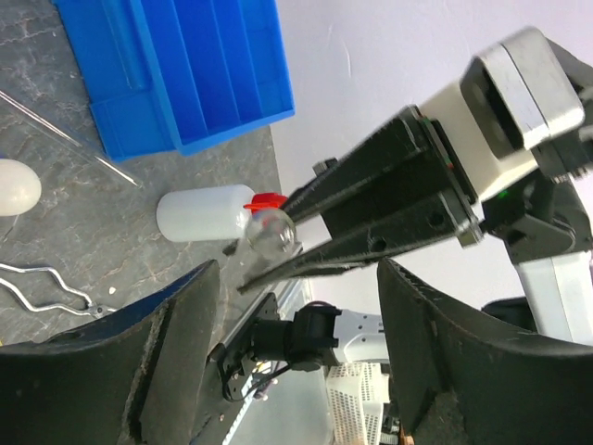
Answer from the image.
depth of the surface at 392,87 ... 686 mm
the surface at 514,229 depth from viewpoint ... 259 mm
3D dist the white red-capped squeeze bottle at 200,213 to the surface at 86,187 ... 108 mm
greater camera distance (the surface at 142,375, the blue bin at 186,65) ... The blue bin at 186,65
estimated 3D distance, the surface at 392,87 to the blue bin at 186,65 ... 434 mm
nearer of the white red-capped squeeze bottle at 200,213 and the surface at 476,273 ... The white red-capped squeeze bottle at 200,213
